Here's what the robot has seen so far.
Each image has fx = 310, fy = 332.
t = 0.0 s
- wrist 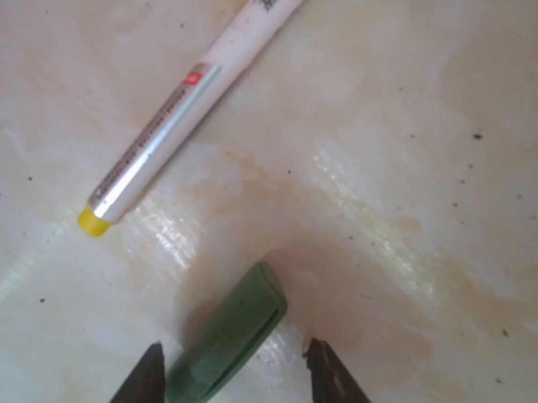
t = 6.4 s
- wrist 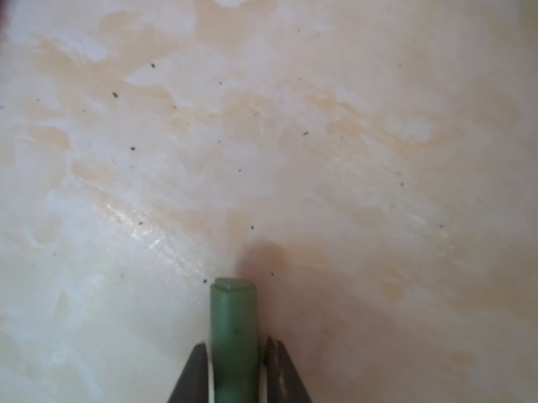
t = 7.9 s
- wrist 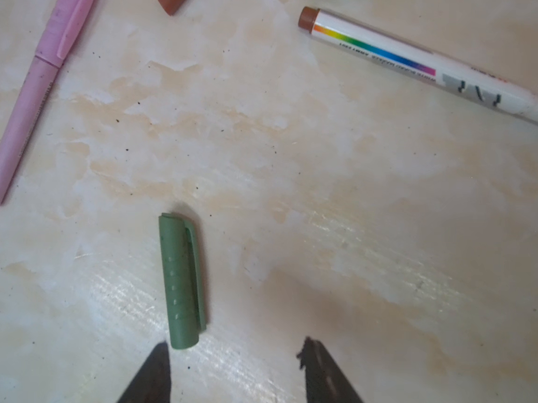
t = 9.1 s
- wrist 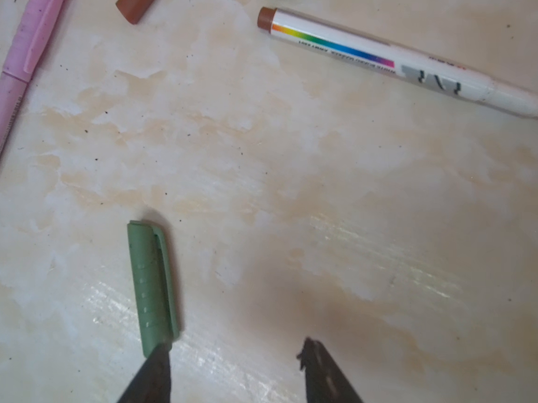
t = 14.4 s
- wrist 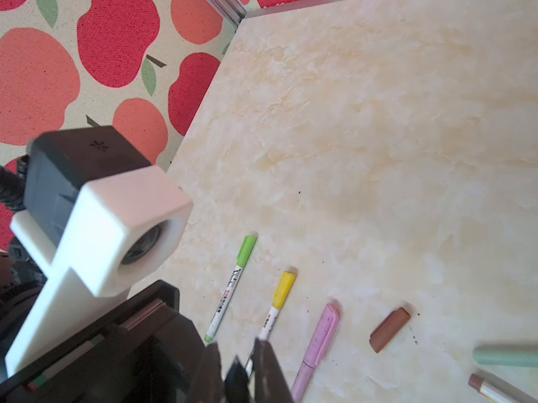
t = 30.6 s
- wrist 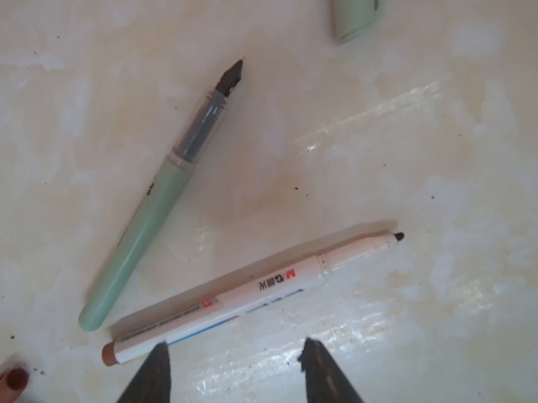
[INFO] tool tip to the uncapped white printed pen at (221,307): 3.1 centimeters
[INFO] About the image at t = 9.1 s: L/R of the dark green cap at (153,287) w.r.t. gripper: left
